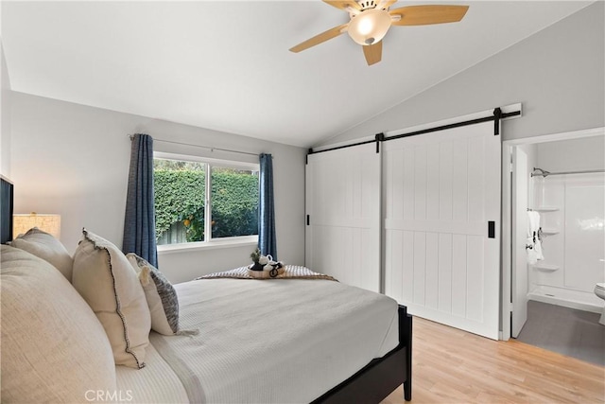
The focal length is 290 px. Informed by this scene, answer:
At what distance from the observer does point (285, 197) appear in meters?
4.60

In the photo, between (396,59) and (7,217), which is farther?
(396,59)

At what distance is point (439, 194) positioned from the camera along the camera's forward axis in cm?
331

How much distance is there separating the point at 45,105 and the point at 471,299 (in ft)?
15.0

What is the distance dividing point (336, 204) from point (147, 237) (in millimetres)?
2551

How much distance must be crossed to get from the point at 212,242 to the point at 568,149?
16.7 feet

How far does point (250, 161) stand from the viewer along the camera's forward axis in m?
4.19

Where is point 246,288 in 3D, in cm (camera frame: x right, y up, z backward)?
(-41, -63, -215)

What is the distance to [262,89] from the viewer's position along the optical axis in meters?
3.08

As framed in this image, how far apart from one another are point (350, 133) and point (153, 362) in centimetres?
378

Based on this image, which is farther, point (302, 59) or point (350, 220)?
point (350, 220)

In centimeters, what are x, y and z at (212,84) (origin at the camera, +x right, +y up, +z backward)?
(-89, 115, -287)

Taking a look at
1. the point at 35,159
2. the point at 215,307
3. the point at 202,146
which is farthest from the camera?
the point at 202,146

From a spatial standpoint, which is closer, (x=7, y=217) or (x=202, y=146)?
(x=7, y=217)

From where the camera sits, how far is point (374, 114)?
156 inches

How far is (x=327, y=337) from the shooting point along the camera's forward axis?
150cm

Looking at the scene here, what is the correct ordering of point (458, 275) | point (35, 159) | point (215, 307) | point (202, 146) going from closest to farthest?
point (215, 307) → point (35, 159) → point (458, 275) → point (202, 146)

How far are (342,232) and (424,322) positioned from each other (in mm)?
1595

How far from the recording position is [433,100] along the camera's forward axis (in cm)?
343

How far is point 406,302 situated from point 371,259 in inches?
26.8

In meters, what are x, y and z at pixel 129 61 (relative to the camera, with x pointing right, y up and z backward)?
(-1.41, 1.15, -2.39)

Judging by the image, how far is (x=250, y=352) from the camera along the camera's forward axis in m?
1.25

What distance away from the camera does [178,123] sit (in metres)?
3.51
